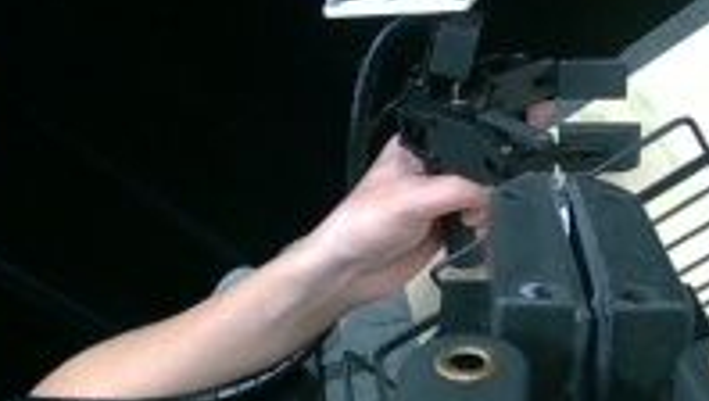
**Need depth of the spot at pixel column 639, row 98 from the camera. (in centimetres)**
Approx. 49.1 centimetres.

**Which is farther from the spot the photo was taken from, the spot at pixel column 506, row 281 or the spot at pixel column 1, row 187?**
The spot at pixel column 1, row 187.

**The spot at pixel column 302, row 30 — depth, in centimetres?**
Approx. 116.2 centimetres.

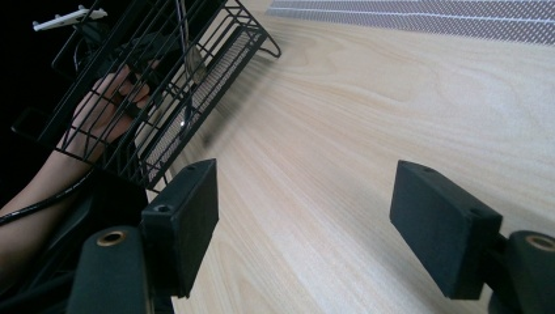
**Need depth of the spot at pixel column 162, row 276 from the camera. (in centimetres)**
Approx. 7.1 centimetres.

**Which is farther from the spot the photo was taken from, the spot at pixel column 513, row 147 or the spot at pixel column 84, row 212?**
The spot at pixel column 84, row 212.

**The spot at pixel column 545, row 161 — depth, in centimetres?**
Approx. 11.7 centimetres.

